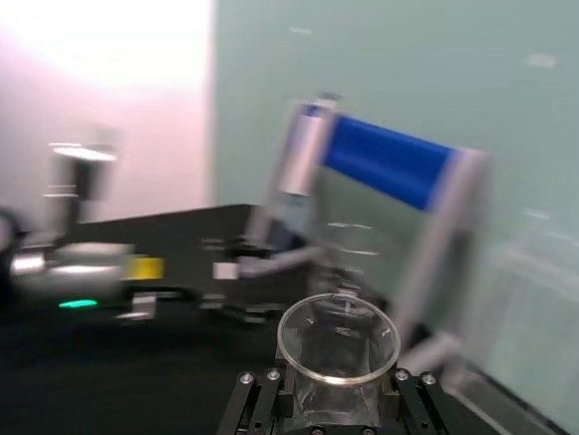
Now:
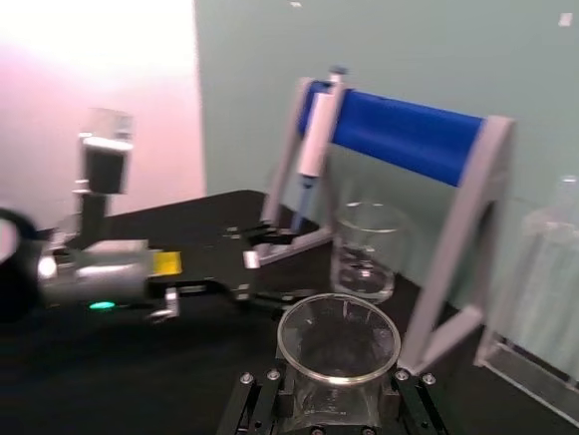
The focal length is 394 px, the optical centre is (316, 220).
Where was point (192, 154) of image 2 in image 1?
[197, 166]
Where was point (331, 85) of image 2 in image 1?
[318, 108]
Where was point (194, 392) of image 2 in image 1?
[159, 397]
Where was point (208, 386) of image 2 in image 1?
[173, 392]
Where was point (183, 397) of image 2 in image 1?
[147, 401]
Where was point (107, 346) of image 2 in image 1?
[82, 345]
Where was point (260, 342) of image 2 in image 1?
[231, 353]
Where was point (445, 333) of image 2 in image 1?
[417, 359]
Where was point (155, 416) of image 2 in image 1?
[117, 417]
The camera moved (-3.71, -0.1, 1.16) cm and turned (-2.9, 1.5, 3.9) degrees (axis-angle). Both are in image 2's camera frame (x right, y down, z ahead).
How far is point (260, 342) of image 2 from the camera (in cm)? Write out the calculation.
Same point in image 1: (231, 353)
Lens distortion: small
Without the rotation = (231, 353) rotated by (2.9, -1.5, -3.9) degrees = (230, 338)
Shift in x = 230 − 260 = -30 px
Pixels from centre = 230 − 316 = -86 px
Depth = (focal length × move right − pixels from centre × move ahead) ÷ shift = (394 × (-3.71) − (-86) × 1.16) ÷ (-30) = (-1461.74 − (-99.76)) ÷ (-30) = -1361.98 ÷ (-30) = 45.4 cm
